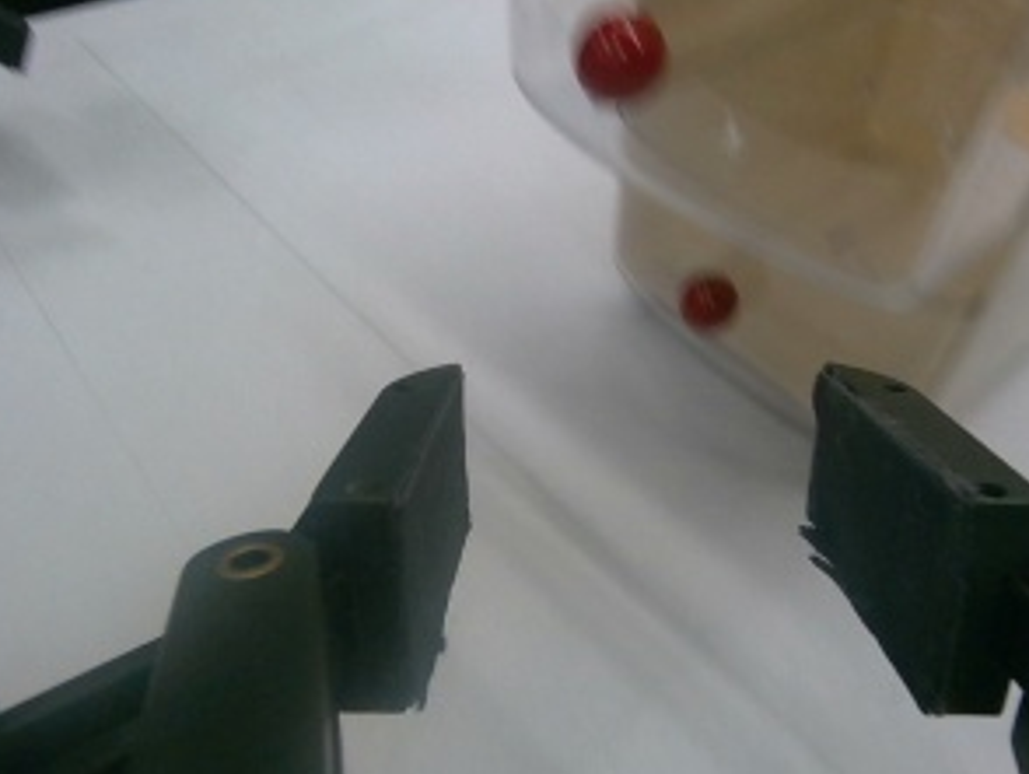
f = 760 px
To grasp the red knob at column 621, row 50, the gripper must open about 1.5 centimeters.
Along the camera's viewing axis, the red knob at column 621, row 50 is 13.6 centimeters out.
